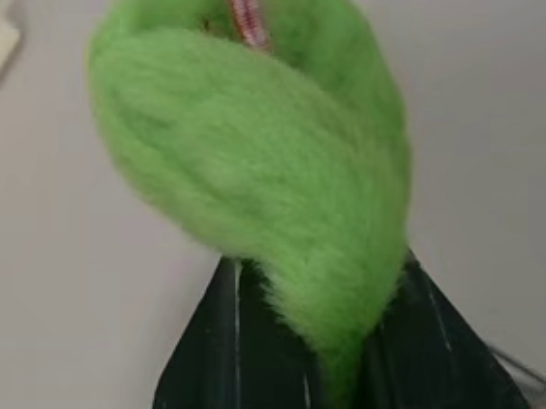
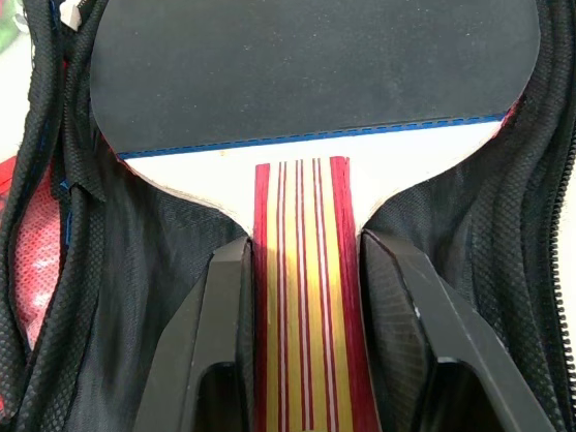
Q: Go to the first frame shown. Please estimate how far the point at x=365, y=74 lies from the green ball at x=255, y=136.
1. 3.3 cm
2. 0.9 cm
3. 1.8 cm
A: 1
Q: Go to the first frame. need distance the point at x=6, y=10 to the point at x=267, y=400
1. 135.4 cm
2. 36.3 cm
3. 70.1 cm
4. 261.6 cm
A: 2
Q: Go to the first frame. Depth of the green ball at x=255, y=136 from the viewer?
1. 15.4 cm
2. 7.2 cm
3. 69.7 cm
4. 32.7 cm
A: 2
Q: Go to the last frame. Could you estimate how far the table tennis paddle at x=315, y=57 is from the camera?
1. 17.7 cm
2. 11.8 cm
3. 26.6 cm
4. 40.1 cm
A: 2
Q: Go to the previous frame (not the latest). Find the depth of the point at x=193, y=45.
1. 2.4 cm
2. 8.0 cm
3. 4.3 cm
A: 2
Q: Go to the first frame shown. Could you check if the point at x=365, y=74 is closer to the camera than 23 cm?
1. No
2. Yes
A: 2
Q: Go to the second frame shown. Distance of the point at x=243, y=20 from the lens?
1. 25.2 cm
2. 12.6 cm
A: 2
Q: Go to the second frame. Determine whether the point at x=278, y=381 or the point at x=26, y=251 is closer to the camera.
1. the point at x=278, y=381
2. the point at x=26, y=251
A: 1
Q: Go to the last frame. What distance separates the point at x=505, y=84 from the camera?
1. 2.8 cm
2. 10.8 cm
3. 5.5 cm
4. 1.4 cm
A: 2
